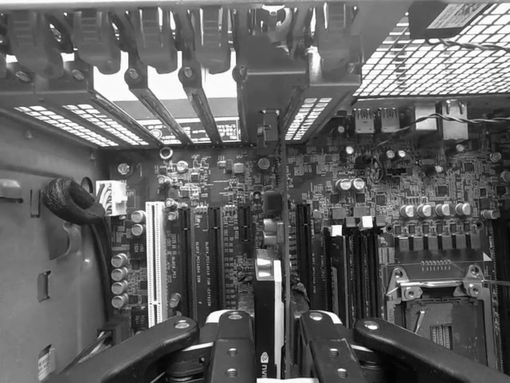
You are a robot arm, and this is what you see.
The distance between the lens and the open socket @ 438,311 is 22.1 centimetres.
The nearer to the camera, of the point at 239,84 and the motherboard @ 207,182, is the point at 239,84.
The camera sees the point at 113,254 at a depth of 21.8 centimetres.
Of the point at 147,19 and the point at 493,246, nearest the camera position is the point at 147,19.
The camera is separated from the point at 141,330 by 21.4 centimetres.
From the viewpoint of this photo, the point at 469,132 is 22.9 centimetres away.
